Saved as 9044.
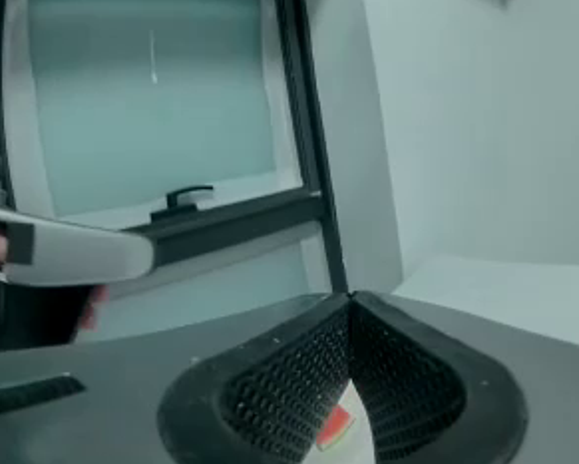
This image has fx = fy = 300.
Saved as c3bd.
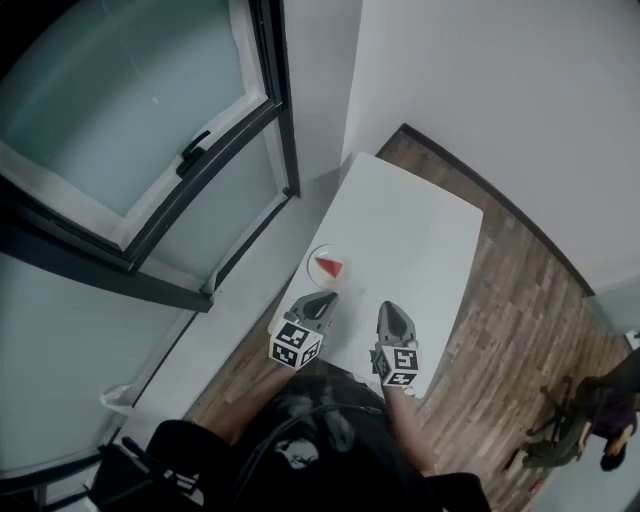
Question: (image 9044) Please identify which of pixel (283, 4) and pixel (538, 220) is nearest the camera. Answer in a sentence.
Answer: Pixel (283, 4) is closer.

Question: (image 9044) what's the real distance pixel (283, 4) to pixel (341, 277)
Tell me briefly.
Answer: Straight line: 0.894 metres.

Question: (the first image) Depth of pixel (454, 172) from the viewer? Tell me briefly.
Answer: About 0.833 metres.

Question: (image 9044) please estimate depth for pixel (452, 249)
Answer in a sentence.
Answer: Pixel (452, 249) sits about 0.874 metres away.

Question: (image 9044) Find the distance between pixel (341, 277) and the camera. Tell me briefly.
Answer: About 1.003 metres.

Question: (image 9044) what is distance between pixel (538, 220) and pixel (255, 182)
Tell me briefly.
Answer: approx 1.233 metres

